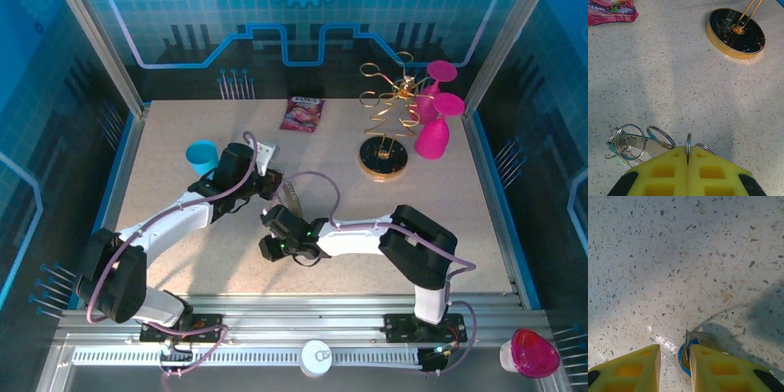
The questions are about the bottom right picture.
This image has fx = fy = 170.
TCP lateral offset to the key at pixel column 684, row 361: right: 0.006 meters
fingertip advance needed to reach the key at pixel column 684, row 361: 0.007 meters
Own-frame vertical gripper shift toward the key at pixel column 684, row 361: down
